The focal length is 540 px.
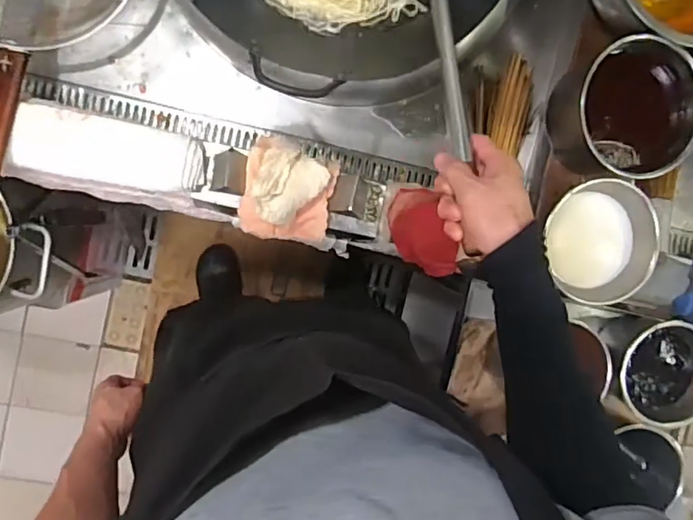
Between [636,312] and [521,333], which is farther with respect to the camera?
[636,312]

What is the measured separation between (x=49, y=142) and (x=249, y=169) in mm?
245

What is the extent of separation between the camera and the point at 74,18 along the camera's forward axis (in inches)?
29.17

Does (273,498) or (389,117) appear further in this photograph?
(389,117)

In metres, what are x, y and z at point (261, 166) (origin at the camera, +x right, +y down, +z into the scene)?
(-0.106, -0.118, 0.686)

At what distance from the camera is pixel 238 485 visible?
0.978 ft

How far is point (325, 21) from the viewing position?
2.247 feet

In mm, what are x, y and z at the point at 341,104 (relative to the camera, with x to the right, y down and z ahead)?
(-7, -231, 800)

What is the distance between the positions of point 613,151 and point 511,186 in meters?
0.296

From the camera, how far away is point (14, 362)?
1.477 m

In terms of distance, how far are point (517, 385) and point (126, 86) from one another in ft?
2.158

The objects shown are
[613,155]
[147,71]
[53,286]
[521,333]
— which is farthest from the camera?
[53,286]

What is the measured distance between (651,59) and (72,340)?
145.4 centimetres

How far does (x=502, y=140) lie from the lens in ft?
2.353

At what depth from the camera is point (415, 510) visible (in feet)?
0.925

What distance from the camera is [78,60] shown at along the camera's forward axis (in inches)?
30.10

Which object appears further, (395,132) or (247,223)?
(395,132)

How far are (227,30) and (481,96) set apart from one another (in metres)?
0.347

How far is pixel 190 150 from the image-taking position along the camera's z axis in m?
0.697

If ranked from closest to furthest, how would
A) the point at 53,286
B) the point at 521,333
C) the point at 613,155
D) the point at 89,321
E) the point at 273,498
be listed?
the point at 273,498 → the point at 521,333 → the point at 613,155 → the point at 53,286 → the point at 89,321

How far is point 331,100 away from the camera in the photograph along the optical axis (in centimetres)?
79.7

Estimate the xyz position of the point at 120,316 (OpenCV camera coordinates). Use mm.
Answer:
(-600, 150, 1474)

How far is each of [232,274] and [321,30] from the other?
2.967 ft
